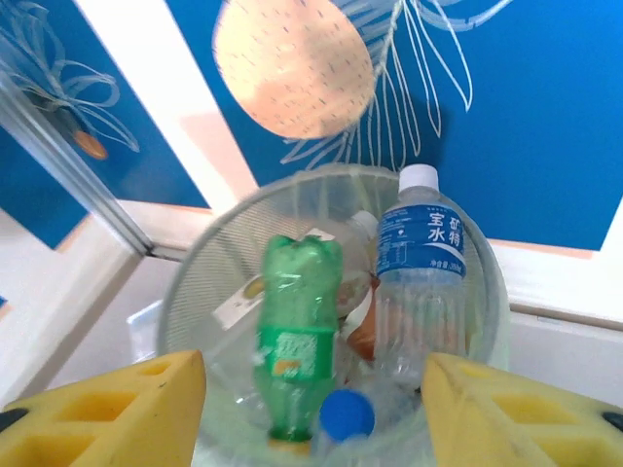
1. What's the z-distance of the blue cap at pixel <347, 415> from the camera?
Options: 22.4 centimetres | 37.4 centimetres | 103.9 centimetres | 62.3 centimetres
22.4 centimetres
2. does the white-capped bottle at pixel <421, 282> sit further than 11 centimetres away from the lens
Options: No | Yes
Yes
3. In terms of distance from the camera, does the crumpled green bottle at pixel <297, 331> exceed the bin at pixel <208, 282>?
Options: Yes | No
No
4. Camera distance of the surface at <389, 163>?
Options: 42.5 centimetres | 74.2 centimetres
42.5 centimetres
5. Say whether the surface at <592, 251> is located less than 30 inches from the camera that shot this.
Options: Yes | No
Yes
